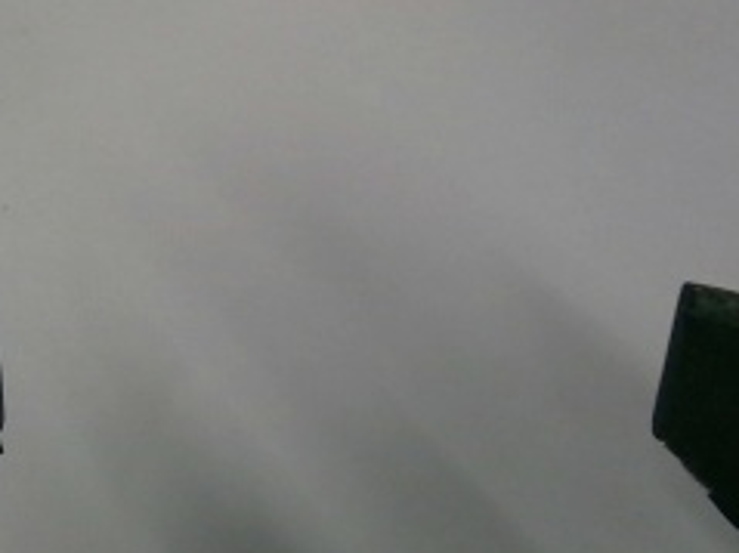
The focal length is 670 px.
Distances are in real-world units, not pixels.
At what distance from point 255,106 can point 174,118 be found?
2.3 centimetres

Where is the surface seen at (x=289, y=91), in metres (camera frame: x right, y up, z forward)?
(-0.023, 0.053, 0.190)

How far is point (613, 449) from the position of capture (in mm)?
140

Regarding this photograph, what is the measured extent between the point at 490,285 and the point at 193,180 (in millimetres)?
78

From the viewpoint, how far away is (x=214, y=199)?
168 mm

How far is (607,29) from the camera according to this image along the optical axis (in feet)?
0.687

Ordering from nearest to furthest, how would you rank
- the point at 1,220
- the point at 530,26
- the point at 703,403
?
the point at 703,403
the point at 1,220
the point at 530,26

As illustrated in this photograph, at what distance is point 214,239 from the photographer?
16.1cm

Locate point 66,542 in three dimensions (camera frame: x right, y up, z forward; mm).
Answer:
(-57, -50, 121)

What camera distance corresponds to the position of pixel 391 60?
19.9 cm

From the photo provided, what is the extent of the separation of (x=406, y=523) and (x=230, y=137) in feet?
0.353

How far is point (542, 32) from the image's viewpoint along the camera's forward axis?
208 mm

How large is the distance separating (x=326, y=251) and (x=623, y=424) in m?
0.071

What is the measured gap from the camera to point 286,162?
17.5 centimetres

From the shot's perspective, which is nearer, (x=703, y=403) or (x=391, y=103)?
(x=703, y=403)

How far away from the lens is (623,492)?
135 mm

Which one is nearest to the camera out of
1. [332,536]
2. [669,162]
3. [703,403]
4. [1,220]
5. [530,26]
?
[703,403]

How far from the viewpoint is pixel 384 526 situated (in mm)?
128

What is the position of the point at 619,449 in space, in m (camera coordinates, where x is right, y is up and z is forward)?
(0.047, -0.033, 0.140)

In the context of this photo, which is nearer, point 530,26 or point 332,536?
point 332,536

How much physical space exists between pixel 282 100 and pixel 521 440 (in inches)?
4.31

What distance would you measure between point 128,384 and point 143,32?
0.121m

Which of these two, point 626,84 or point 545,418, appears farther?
point 626,84
